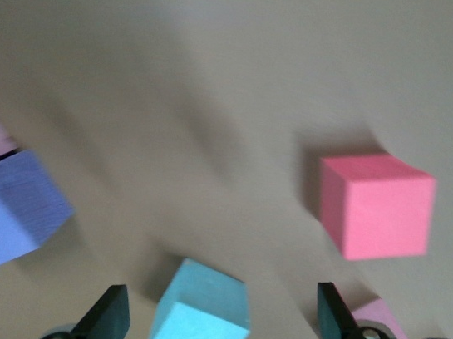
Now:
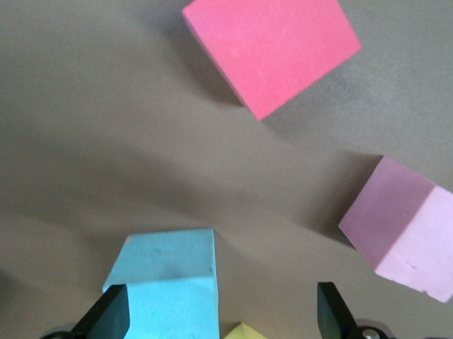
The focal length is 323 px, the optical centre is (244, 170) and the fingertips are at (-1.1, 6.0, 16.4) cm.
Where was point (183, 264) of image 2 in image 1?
[225, 306]
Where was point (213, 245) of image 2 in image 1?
[246, 300]
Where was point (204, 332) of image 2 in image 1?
out of view
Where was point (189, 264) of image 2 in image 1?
[229, 309]
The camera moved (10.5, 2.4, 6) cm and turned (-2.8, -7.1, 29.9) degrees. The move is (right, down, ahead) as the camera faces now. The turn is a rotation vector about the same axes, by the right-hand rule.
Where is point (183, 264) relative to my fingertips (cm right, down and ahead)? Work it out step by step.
Same point in image 1: (225, 306)
Lens distortion: small
Without the rotation = (225, 306) rotated by (2.8, 7.1, -29.9) degrees = (329, 271)
Shift in x = 329 - 183 = 146 px
Pixels from centre = 329 - 244 = 85 px
Depth = (focal length * move right - pixels from centre * move ahead) / shift = (323 * 10.5 - 85 * 6) / 146 = (3391.5 - 510) / 146 = 2881.5 / 146 = 19.7 cm
Right of the camera = (x - centre x) * depth / focal length = (183 - 244) * 19.7 / 323 = -3.7 cm
Down from the camera = (y - centre y) * depth / focal length = (264 - 170) * 19.7 / 323 = 5.7 cm
From the fingertips = (right, down, depth) - fingertips = (-3.7, 5.7, 19.7) - (-1.1, 6.0, 16.4) = (-2.6, -0.3, 3.3) cm
Would closing now pinch that exact spot? no
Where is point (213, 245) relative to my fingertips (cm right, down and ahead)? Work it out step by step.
Same point in image 1: (246, 300)
Lens distortion: small
Without the rotation = (246, 300) rotated by (2.8, 7.1, -29.9) degrees = (345, 257)
Shift in x = 345 - 213 = 132 px
Pixels from centre = 345 - 244 = 101 px
Depth = (focal length * move right - pixels from centre * move ahead) / shift = (323 * 10.5 - 101 * 6) / 132 = (3391.5 - 606) / 132 = 2785.5 / 132 = 21.1 cm
Right of the camera = (x - centre x) * depth / focal length = (213 - 244) * 21.1 / 323 = -2.0 cm
Down from the camera = (y - centre y) * depth / focal length = (245 - 170) * 21.1 / 323 = 4.9 cm
From the fingertips = (right, down, depth) - fingertips = (-2.0, 4.9, 21.1) - (-1.1, 6.0, 16.4) = (-0.9, -1.1, 4.7) cm
Would closing now pinch that exact spot? no
